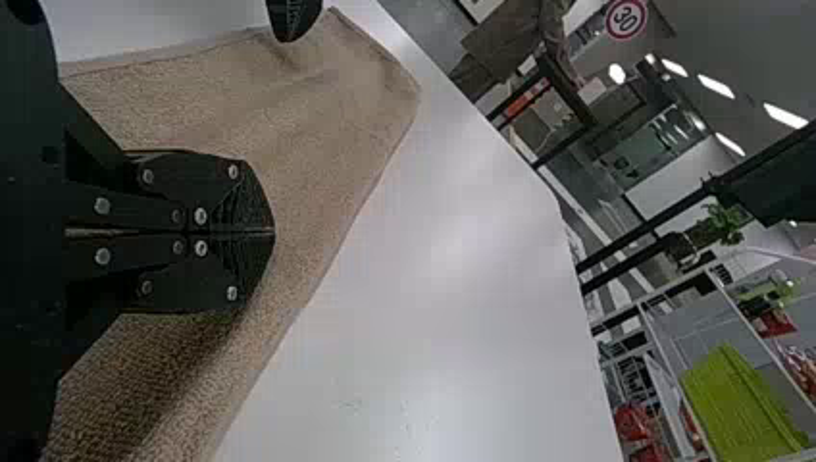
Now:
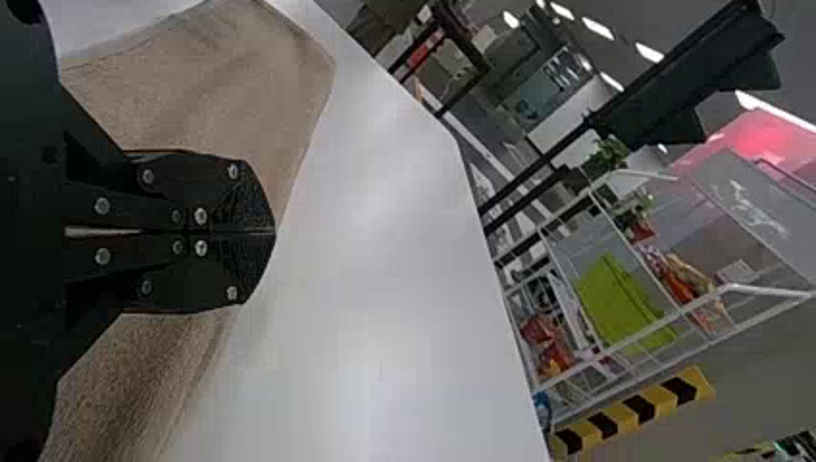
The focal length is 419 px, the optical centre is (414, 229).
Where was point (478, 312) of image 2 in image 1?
[582, 442]
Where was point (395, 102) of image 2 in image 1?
[493, 153]
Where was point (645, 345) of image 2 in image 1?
out of view
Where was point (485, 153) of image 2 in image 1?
[577, 208]
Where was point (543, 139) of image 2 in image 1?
[644, 200]
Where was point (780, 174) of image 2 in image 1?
out of view
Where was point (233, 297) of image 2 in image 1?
on the gripper
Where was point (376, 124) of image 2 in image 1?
[470, 177]
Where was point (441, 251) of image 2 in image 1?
[538, 346]
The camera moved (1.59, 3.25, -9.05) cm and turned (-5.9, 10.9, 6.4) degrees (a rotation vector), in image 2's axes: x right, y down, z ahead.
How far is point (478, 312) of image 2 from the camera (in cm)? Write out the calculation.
In image 1: (582, 442)
Lens distortion: small
With the camera's turn undone = (582, 442) rotated by (5.9, -10.9, -6.4) degrees = (508, 366)
Parallax in y = 366 - 312 = 54 px
Pixels from centre = 366 - 229 = 137 px
Depth = (focal length × move down - pixels from centre × move ahead) / parallax = (419 × 3.25 - 137 × (-9.05)) / 54 = (1361.75 - (-1239.85)) / 54 = 2601.6 / 54 = 48.2 cm
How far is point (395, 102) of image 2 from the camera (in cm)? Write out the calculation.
In image 1: (493, 153)
Lens distortion: small
With the camera's turn undone = (493, 153) rotated by (5.9, -10.9, -6.4) degrees = (402, 105)
Parallax in x = 402 - 395 = 7 px, too small to triangulate
Depth ≈ 79.2 cm
